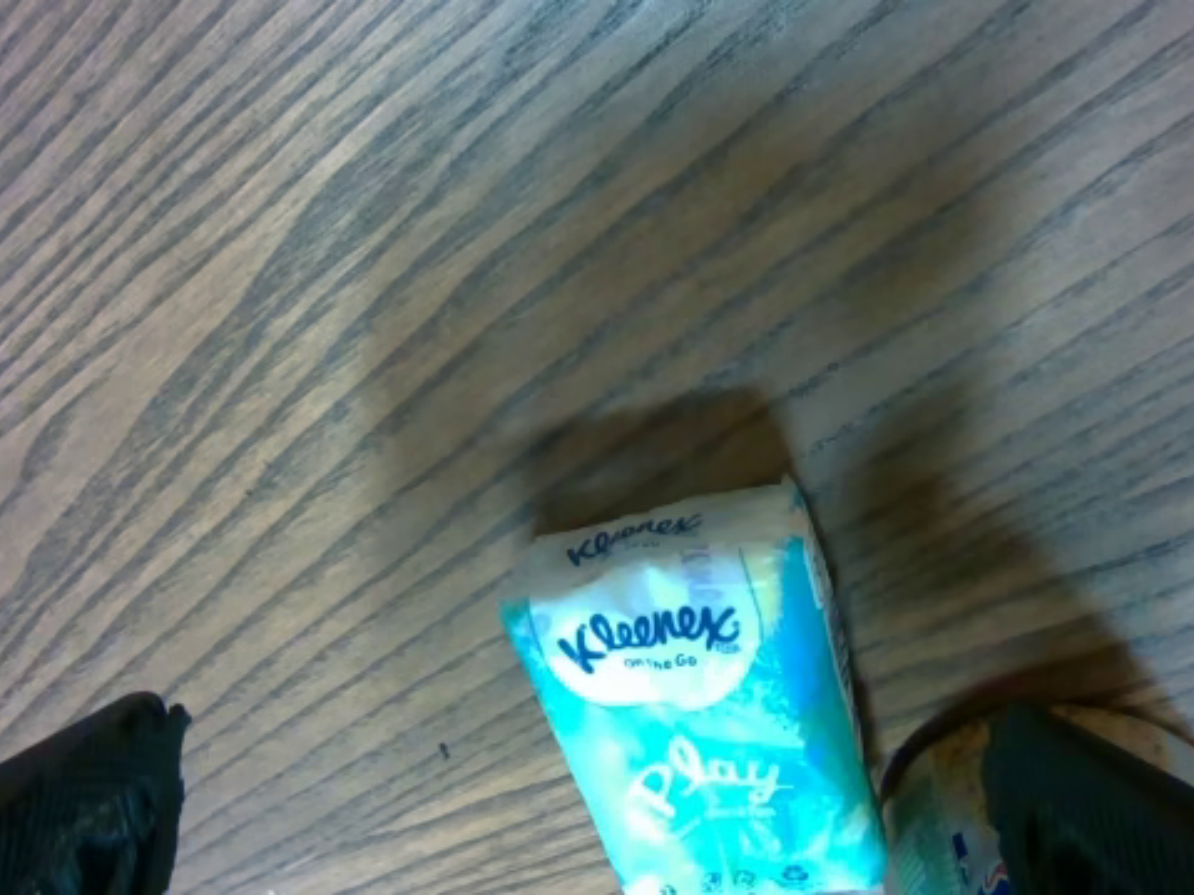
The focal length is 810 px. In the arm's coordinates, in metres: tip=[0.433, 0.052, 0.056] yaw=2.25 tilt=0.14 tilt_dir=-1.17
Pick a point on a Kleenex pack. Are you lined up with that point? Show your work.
Kleenex pack: at (667, 612)
Spot straight below the gripper: (633, 574)
Error right in the picture ≈ 0.006 m
Error up in the picture ≈ -0.006 m
Picture right, in the arm's axes = (cos(yaw), sin(yaw)) = (cos(2.25), sin(2.25)) = (-0.628, 0.778)
Picture up, in the arm's axes = (-sin(yaw), cos(yaw)) = (-0.778, -0.628)
Move = error right × picture right + error up × picture up = 0.006 × (-0.628, 0.778) + (-0.006) × (-0.778, -0.628) = (0.001, 0.008) m
Target = tip + move = (0.433, 0.052) + (0.001, 0.008) = (0.434, 0.060) m
Distance to move = √(0.001² + 0.008²) = 0.008 m
Lined up (within 0.02 m)? 0.008 < 0.02, so yes
